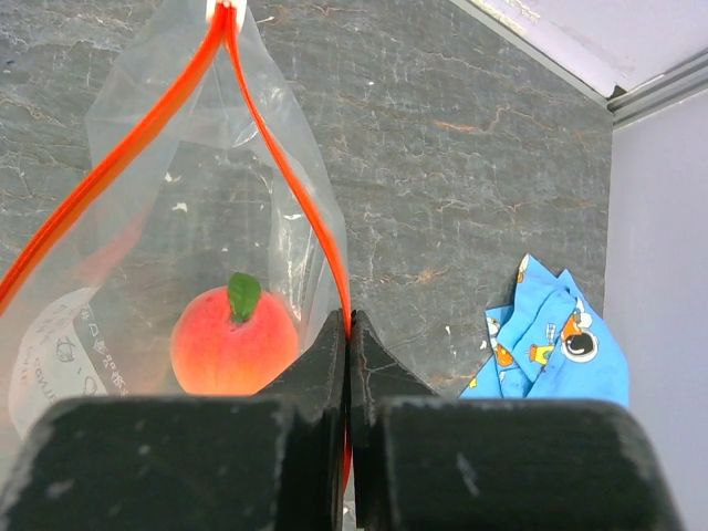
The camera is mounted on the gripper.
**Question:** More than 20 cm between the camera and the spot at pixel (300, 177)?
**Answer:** Yep

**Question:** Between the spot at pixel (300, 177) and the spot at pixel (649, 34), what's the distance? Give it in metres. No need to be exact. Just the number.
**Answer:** 0.50

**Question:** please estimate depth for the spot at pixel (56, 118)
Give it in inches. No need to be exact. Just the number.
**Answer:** 12

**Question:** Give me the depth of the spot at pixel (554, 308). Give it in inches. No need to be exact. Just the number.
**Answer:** 18

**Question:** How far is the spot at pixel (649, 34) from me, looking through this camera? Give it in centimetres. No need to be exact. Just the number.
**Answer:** 55

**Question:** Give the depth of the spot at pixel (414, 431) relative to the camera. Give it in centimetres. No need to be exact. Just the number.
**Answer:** 3

